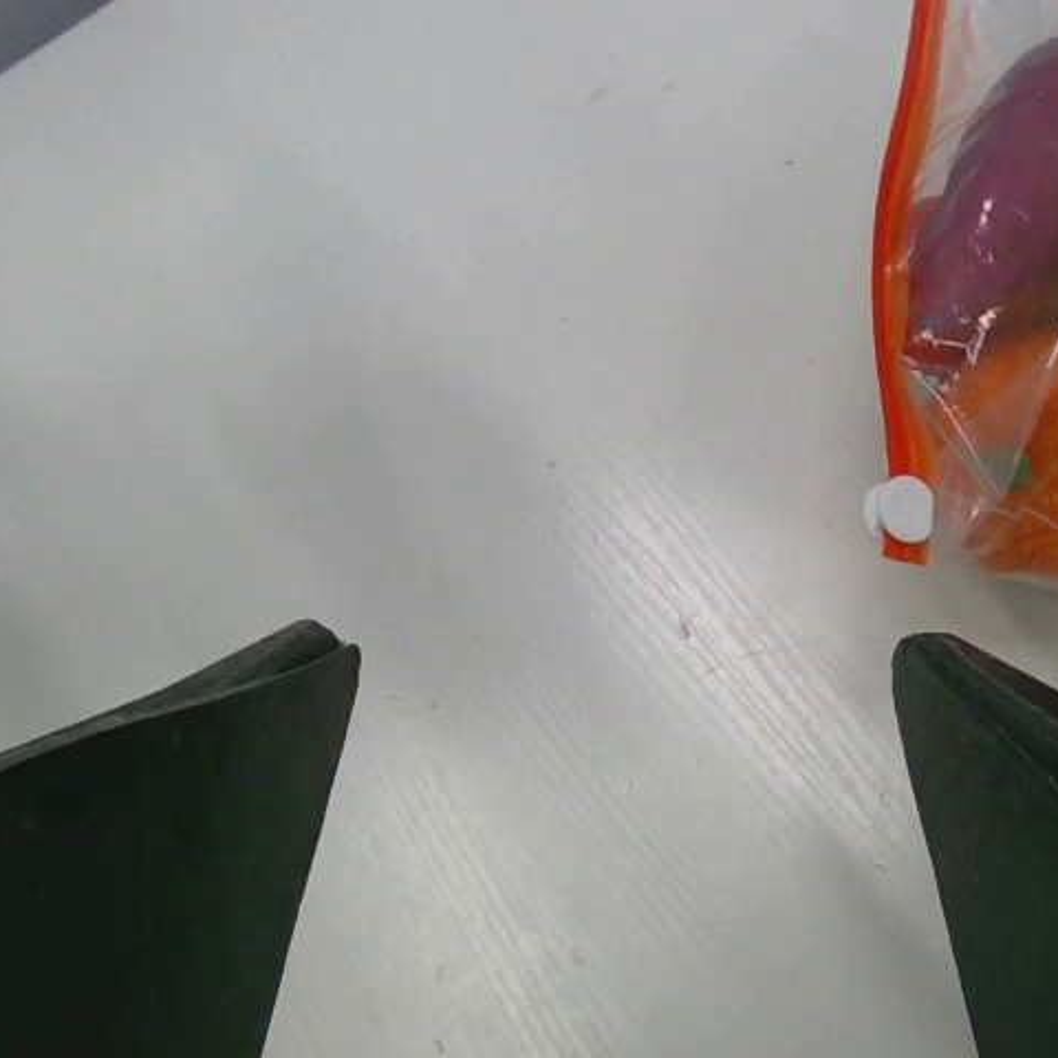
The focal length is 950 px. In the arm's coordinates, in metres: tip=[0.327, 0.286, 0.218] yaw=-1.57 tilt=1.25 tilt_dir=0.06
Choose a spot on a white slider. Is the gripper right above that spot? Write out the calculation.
White slider: at (900, 508)
Where the gripper would land: (717, 783)
Gap right in the picture: about 0.054 m
Gap up in the picture: about 0.047 m
Picture right, in the arm's axes = (cos(yaw), sin(yaw)) = (cos(-1.57), sin(-1.57)) = (0.001, -1.000)
Picture up, in the arm's axes = (-sin(yaw), cos(yaw)) = (1.000, 0.001)
Move = gap right * picture right + gap up * picture up = 0.054 * (0.001, -1.000) + 0.047 * (1.000, 0.001) = (0.047, -0.054) m
Target = tip + move = (0.327, 0.286) + (0.047, -0.054) = (0.374, 0.232) m
Distance to move = sqrt(0.047^2 + (-0.054)^2) = 0.072 m
Lined up (within 0.02 m)? 0.072 >= 0.02, so no
